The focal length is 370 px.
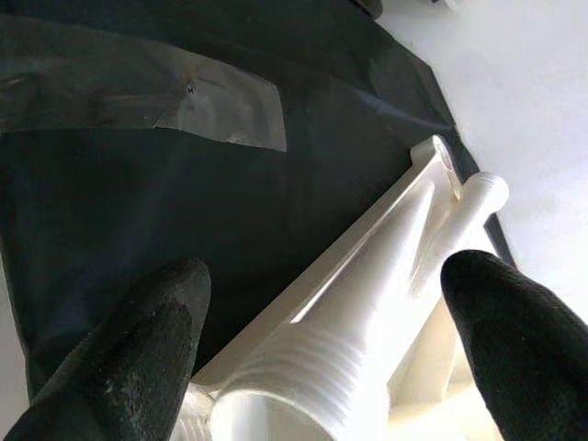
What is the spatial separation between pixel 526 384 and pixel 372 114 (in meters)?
0.378

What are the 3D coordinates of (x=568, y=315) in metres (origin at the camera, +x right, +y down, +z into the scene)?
(0.049, 0.017, 0.066)

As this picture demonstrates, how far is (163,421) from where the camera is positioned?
0.242 feet

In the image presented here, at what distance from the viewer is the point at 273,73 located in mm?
279

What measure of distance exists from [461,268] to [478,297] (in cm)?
1.0

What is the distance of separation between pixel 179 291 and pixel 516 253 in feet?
2.719

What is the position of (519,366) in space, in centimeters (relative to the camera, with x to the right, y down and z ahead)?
(4.1, 2.7, 6.8)

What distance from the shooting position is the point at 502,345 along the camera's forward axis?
0.240 ft

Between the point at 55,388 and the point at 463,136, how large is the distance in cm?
84.9

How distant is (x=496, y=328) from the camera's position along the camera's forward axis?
0.075 meters

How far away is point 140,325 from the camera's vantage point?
0.219 ft

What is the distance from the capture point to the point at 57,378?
0.058 m

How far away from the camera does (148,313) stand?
70mm

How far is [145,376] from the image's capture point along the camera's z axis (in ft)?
0.215

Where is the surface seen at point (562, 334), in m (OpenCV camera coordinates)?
(0.045, 0.020, 0.062)

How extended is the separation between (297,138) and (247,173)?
0.226 ft

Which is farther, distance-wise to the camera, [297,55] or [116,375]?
[297,55]

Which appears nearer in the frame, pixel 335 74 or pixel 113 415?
pixel 113 415

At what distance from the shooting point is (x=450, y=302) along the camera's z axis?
3.68 inches

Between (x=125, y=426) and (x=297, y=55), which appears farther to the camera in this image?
(x=297, y=55)
